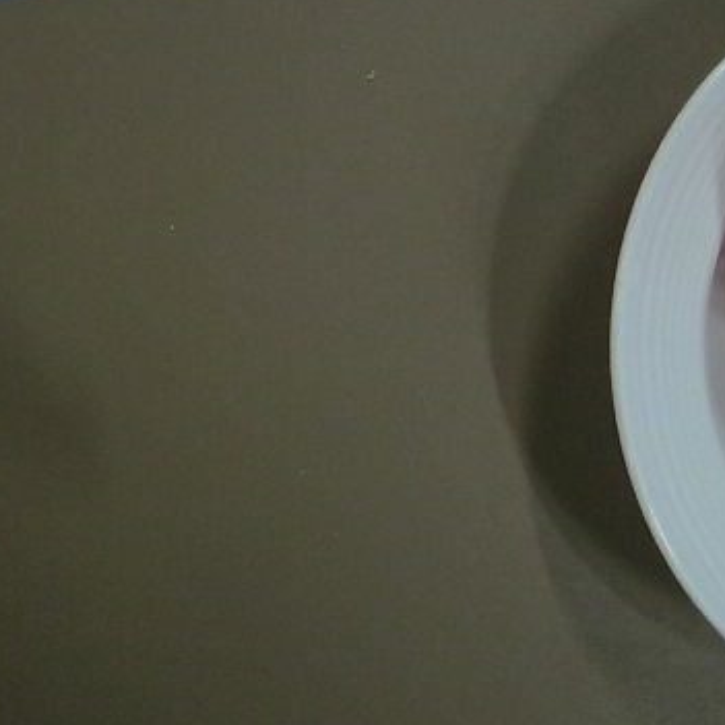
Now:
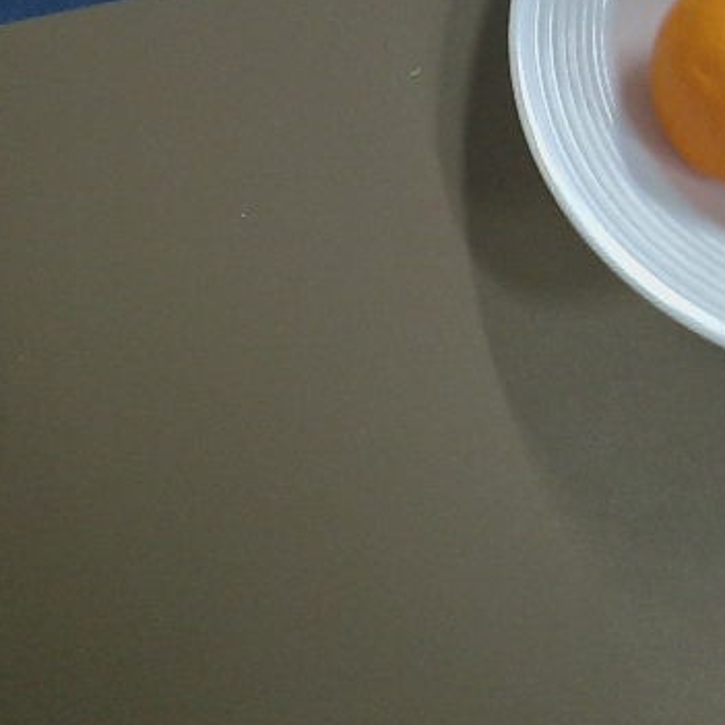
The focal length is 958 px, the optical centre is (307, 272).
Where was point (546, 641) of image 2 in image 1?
[501, 714]
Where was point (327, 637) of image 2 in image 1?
[251, 700]
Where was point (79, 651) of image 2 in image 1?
out of view
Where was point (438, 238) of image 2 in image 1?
[391, 260]
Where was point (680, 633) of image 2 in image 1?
[655, 710]
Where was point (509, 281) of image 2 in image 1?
[470, 310]
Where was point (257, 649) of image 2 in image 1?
[171, 711]
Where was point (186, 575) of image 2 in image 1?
[94, 625]
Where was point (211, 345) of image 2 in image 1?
[131, 371]
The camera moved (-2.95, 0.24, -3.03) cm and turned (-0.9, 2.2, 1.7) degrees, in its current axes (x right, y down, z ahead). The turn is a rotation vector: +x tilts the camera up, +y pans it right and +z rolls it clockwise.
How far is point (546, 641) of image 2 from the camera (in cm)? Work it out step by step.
Same point in image 1: (501, 714)
Lens distortion: small
With the camera's turn undone = (501, 714) rotated by (0.9, -2.2, -1.7) degrees = (474, 687)
Disparity in x = 474 - 546 = -72 px
Pixels from centre = 474 - 307 = 167 px
Depth = (focal length · move right - pixels from centre · move ahead) / disparity = (958 · (-2.95) - 167 · (-3.03)) / (-72) = (-2826.1 - (-506.01)) / (-72) = -2320.09 / (-72) = 32.2 cm
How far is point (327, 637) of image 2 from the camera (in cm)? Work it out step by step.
Same point in image 1: (251, 700)
Lens distortion: small
With the camera's turn undone = (251, 700) rotated by (0.9, -2.2, -1.7) degrees = (227, 685)
Disparity in x = 227 - 327 = -100 px
Pixels from centre = 227 - 307 = -80 px
Depth = (focal length · move right - pixels from centre · move ahead) / disparity = (958 · (-2.95) - (-80) · (-3.03)) / (-100) = (-2826.1 - 242.4) / (-100) = -3068.5 / (-100) = 30.7 cm
